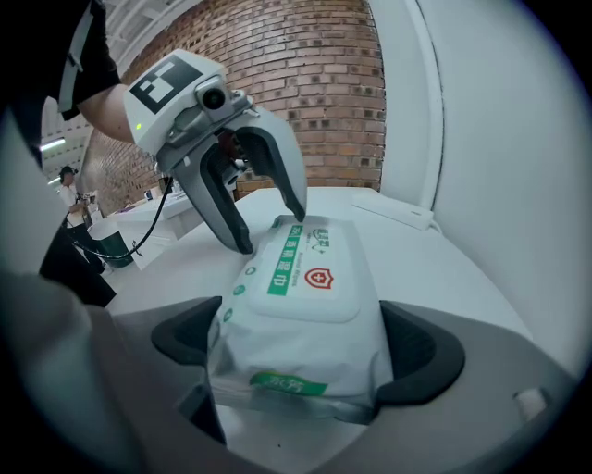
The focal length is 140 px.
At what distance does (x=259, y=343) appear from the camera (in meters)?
0.06

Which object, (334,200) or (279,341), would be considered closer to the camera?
(279,341)

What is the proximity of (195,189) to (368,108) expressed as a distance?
31.78 inches

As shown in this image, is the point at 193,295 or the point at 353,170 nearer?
the point at 193,295

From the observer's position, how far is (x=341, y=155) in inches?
25.32

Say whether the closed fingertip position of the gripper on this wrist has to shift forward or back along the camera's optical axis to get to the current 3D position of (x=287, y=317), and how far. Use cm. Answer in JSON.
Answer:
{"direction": "back", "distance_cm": 3.6}

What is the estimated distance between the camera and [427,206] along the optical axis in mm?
309

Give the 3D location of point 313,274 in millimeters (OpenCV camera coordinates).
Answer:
(8, 30, 94)

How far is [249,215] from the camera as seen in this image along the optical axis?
370 mm

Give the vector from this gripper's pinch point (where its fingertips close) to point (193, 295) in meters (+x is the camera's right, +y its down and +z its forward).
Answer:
(-0.125, 0.026, 0.030)

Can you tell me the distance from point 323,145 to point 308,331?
2.474 ft

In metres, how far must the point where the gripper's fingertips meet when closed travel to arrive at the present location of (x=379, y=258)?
0.16

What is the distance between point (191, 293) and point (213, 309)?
10.5cm

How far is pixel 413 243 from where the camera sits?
225 millimetres

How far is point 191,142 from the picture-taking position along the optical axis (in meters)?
0.09

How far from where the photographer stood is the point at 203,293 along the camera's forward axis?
0.462 feet

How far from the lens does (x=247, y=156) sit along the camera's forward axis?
135 mm

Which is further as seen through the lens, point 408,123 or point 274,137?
point 408,123

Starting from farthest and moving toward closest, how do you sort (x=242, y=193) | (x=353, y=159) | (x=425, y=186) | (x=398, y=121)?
(x=242, y=193) > (x=353, y=159) > (x=398, y=121) > (x=425, y=186)

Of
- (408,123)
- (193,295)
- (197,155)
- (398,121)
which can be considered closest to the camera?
(197,155)

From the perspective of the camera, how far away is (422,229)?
0.27m

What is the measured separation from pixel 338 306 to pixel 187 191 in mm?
136

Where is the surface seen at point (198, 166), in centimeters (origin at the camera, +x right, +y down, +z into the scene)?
(-8.2, -5.1, 9.0)

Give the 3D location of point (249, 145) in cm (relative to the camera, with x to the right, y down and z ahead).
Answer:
(-5.1, -8.3, 11.8)

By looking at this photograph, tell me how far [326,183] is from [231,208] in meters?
0.69

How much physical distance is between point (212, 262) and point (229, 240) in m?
0.13

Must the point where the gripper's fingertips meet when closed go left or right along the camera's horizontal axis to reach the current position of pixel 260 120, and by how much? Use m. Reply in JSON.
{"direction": "left", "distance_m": 0.028}
